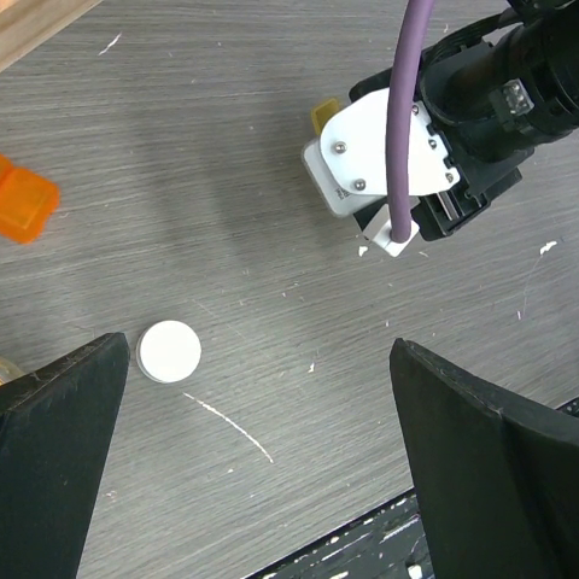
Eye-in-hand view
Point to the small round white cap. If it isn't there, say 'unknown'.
x=169, y=351
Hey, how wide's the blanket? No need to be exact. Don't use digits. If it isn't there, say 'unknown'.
unknown
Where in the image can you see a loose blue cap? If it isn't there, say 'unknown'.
unknown
